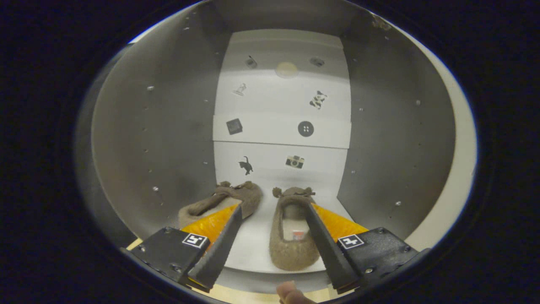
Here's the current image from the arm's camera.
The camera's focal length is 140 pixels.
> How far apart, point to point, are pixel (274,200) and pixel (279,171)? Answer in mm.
Approximately 85 millimeters.
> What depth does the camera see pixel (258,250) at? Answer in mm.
Approximately 148 millimeters.
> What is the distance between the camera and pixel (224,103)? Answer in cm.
Approximately 31.3 centimeters.
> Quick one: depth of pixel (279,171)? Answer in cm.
Approximately 33.6 centimeters.
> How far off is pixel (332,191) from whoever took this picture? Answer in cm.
Approximately 33.5 centimeters.
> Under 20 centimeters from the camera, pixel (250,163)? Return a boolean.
False
